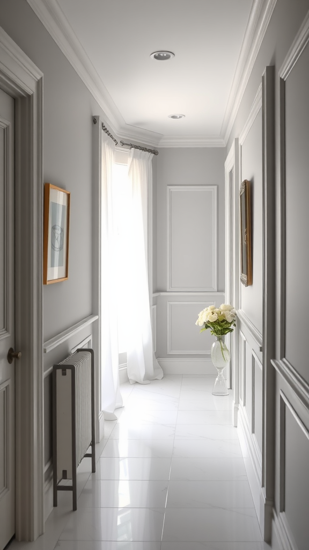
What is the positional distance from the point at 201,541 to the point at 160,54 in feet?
9.96

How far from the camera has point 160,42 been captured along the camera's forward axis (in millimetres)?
3180

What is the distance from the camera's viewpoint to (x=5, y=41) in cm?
200

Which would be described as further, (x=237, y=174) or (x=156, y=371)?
(x=156, y=371)

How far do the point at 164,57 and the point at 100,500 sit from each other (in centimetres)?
295

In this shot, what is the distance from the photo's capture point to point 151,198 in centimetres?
578

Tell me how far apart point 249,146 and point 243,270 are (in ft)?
2.95

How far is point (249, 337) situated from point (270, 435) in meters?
0.98

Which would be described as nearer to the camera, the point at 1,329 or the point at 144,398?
the point at 1,329

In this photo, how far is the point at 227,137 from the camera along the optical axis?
215 inches

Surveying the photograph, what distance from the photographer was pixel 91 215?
3.93 meters

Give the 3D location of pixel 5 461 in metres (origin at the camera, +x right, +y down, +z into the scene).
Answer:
(-0.71, 0.88, 2.28)

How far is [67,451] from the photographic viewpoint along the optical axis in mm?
2748

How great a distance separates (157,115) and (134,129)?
1.77ft

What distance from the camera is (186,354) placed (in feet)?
19.8

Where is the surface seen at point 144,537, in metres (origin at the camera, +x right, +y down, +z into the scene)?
(-0.05, 1.33, 2.44)

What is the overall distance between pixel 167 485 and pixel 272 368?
1.18 m

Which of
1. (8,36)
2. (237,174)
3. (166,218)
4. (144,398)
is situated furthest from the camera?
(166,218)

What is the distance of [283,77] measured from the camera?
2113 millimetres

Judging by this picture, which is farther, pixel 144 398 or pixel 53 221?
pixel 144 398

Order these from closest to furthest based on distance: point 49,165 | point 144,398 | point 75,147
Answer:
point 49,165, point 75,147, point 144,398

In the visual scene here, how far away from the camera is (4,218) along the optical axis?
2.25 m

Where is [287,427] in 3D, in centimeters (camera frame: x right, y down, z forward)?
(58, 66, 209)
